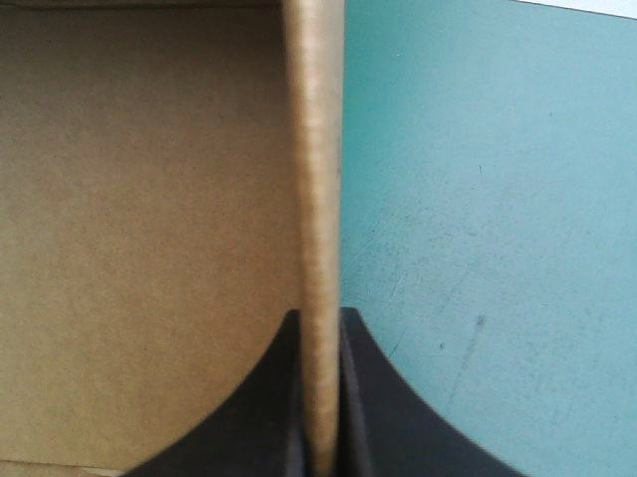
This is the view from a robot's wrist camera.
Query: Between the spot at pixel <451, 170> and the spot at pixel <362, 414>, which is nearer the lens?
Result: The spot at pixel <362, 414>
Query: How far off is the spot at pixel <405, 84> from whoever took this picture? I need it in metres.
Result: 0.517 metres
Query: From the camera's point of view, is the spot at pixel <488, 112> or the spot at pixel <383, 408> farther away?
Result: The spot at pixel <488, 112>
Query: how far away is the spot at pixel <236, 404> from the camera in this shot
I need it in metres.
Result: 0.077 metres
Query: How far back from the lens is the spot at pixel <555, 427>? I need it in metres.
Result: 0.363 metres
